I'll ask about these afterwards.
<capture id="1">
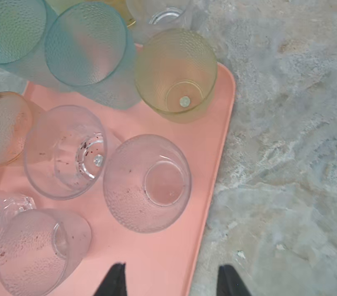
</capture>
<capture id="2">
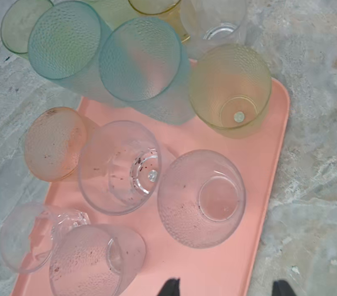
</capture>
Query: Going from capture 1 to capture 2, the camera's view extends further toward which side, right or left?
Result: Left
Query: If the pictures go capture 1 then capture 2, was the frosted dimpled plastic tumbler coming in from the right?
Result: No
